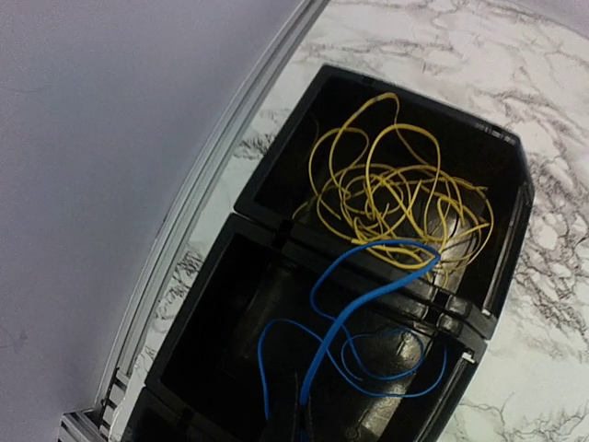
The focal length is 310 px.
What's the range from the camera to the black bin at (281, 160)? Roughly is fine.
18 cm

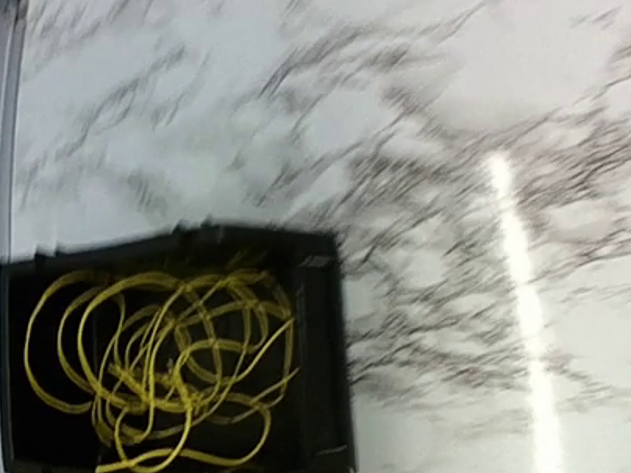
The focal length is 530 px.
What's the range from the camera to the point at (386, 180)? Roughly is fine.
29 cm

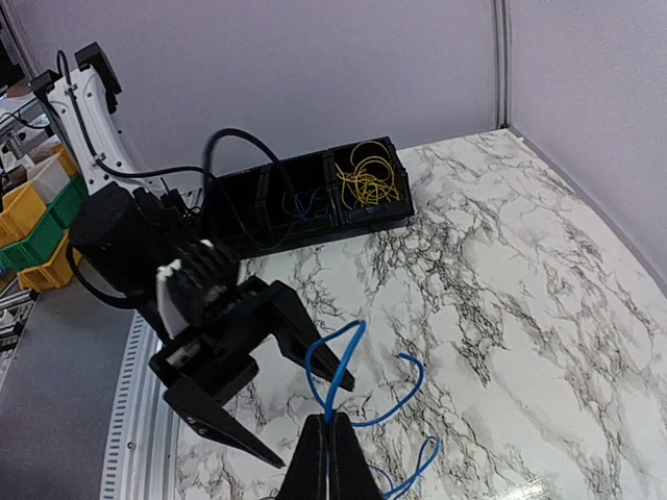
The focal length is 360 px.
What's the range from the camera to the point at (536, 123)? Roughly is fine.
66 cm

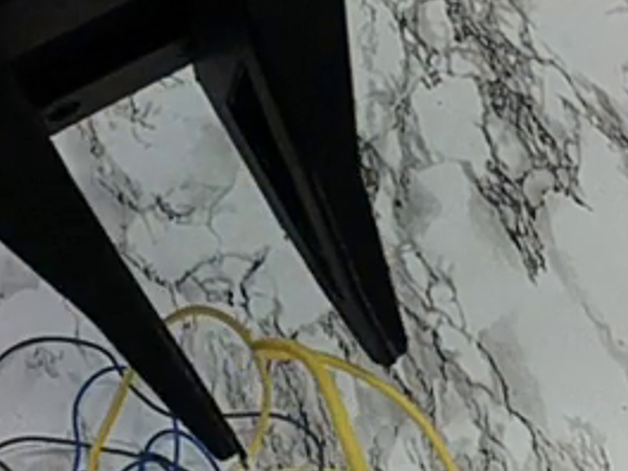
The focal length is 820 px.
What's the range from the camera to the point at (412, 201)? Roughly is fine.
41 cm

